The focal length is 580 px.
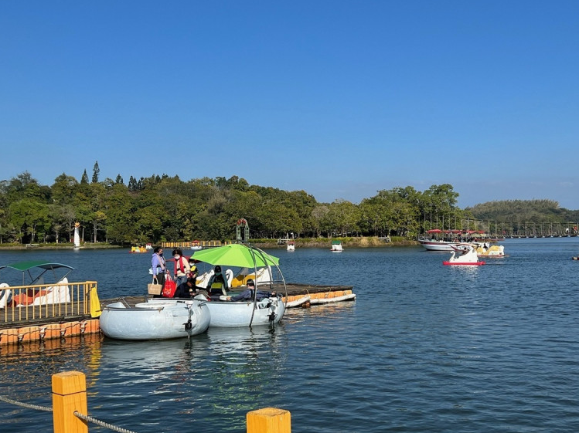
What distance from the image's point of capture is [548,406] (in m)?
14.8

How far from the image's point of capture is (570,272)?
6583 cm

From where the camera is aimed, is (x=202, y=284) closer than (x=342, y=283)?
Yes

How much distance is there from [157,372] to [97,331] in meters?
7.36

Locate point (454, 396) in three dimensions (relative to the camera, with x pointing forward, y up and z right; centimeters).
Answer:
(1566, -486, 446)

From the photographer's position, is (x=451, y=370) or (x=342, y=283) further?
(x=342, y=283)

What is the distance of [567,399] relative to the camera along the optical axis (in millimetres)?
15361

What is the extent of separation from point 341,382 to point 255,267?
32.0ft

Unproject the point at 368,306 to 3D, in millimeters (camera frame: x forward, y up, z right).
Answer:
(35675, -5499, 4831)

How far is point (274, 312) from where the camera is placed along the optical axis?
1043 inches

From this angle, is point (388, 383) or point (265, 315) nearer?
point (388, 383)

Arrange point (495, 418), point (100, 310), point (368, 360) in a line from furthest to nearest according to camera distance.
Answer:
point (100, 310), point (368, 360), point (495, 418)

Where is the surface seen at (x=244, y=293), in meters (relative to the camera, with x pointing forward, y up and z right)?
(26.76, -3.55, -2.05)

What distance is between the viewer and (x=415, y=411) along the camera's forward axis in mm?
14339

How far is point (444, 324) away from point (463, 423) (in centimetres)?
1519

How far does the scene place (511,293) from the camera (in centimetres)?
4286

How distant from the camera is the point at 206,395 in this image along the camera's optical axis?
16.0 metres

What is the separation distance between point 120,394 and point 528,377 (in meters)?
12.0

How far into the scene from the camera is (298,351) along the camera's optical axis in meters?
21.9

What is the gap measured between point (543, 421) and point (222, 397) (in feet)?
26.6

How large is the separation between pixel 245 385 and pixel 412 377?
5.06m

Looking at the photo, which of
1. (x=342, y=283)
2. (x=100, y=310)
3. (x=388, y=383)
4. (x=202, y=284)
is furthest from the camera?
(x=342, y=283)

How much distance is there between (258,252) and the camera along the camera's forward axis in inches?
1107
